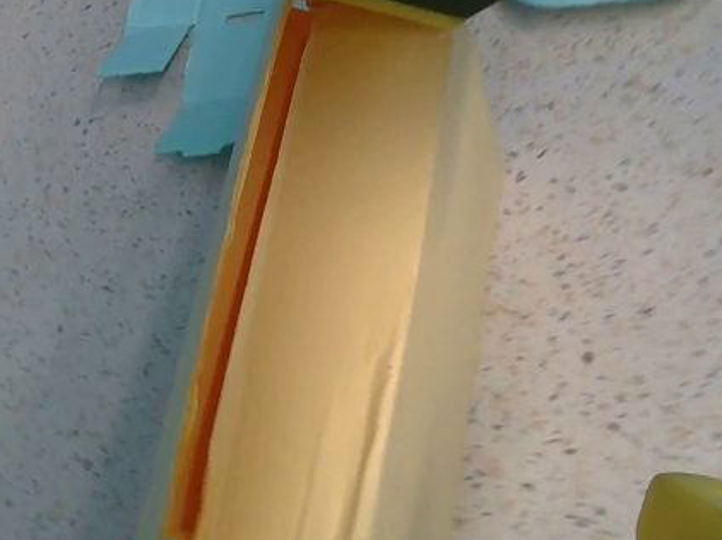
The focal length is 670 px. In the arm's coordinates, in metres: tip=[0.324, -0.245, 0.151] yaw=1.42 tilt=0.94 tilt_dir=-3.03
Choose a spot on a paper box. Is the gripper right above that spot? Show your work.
Paper box: pixel (334, 332)
Going straight down, the gripper lands at: (384, 523)
Error right in the picture ~ -0.007 m
Error up in the picture ~ 0.037 m
Picture right, in the arm's axes = (cos(yaw), sin(yaw)) = (cos(1.42), sin(1.42)) = (0.150, 0.989)
Picture up, in the arm's axes = (-sin(yaw), cos(yaw)) = (-0.989, 0.150)
Move = error right * picture right + error up * picture up = -0.007 * (0.150, 0.989) + 0.037 * (-0.989, 0.150) = (-0.038, -0.001) m
Target = tip + move = (0.324, -0.245) + (-0.038, -0.001) = (0.286, -0.246) m
Length of the move = sqrt((-0.038)**2 + (-0.001)**2) = 0.038 m
Lined up (within 0.02 m)? 0.038 >= 0.02, so no
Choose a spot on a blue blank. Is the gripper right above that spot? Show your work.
Blue blank: pixel (206, 7)
Going straight down, the gripper lands at: (384, 523)
Error right in the picture ~ -0.102 m
Error up in the picture ~ 0.247 m
Picture right, in the arm's axes = (cos(yaw), sin(yaw)) = (cos(1.42), sin(1.42)) = (0.150, 0.989)
Picture up, in the arm's axes = (-sin(yaw), cos(yaw)) = (-0.989, 0.150)
Move = error right * picture right + error up * picture up = -0.102 * (0.150, 0.989) + 0.247 * (-0.989, 0.150) = (-0.260, -0.064) m
Target = tip + move = (0.324, -0.245) + (-0.260, -0.064) = (0.064, -0.309) m
Length of the move = sqrt((-0.260)**2 + (-0.064)**2) = 0.268 m
Lined up (within 0.02 m)? 0.268 >= 0.02, so no
